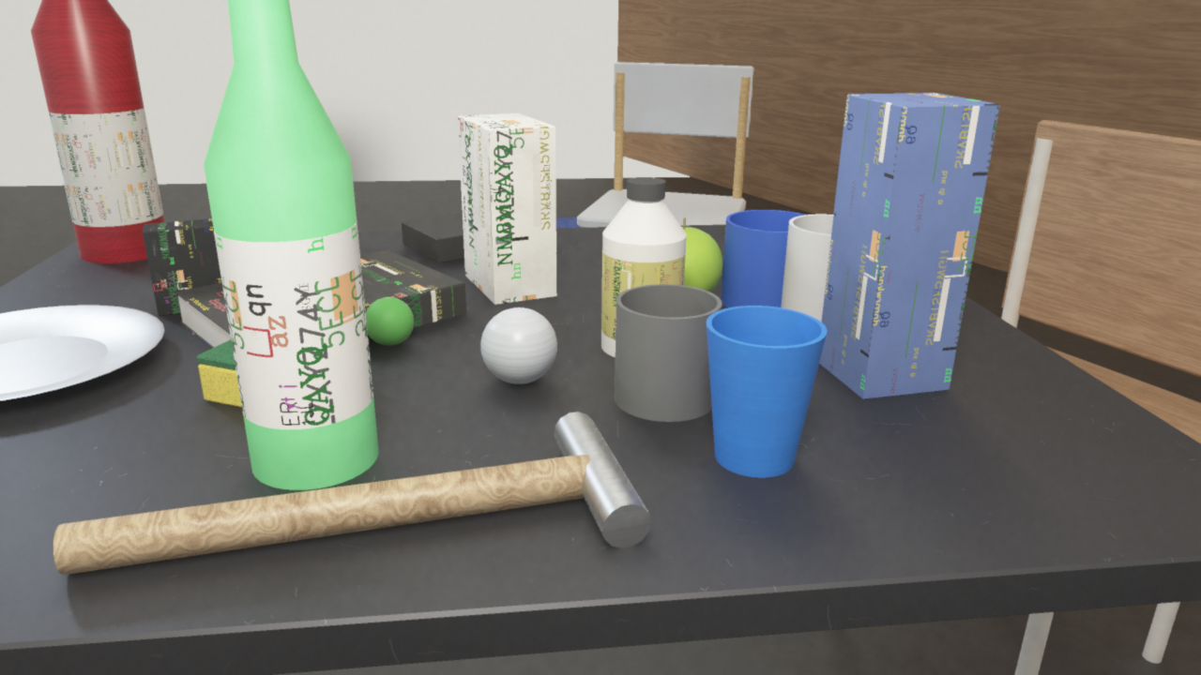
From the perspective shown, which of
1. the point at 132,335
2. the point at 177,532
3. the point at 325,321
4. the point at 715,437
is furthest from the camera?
the point at 132,335

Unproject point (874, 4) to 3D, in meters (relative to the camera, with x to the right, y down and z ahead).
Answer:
(1.234, -1.505, 3.879)

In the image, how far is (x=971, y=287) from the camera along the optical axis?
3.343 metres

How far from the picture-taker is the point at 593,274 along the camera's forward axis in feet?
2.957

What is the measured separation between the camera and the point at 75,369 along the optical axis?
2.133 ft

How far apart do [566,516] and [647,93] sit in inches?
90.82

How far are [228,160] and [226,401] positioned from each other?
226mm

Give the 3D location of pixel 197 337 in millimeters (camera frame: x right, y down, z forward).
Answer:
(-339, 0, 724)

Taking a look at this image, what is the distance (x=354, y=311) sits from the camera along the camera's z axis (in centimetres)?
49.2

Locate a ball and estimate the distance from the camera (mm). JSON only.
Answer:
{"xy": [389, 321], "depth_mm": 690}

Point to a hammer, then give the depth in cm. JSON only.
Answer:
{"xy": [369, 507], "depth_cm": 45.4}

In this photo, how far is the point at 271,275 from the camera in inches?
17.95

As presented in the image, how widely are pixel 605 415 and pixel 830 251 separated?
0.712ft

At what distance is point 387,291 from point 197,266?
0.579 ft

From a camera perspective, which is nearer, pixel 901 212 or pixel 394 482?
pixel 394 482

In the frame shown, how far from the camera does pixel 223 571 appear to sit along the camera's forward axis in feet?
1.422

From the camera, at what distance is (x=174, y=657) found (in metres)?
0.396

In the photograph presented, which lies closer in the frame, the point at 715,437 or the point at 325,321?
the point at 325,321

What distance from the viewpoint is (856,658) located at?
1.457 m
